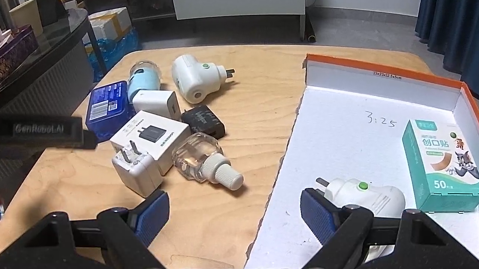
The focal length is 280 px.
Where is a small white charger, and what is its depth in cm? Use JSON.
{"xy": [138, 170], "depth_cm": 23.3}
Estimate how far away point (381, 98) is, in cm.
32.5
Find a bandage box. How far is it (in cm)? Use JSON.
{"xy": [443, 168], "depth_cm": 19.9}
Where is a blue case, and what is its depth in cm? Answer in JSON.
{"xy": [111, 110], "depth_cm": 31.3}
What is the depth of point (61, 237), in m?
0.067
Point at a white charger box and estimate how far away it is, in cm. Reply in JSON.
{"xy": [160, 102], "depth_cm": 30.8}
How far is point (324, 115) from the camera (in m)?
0.314
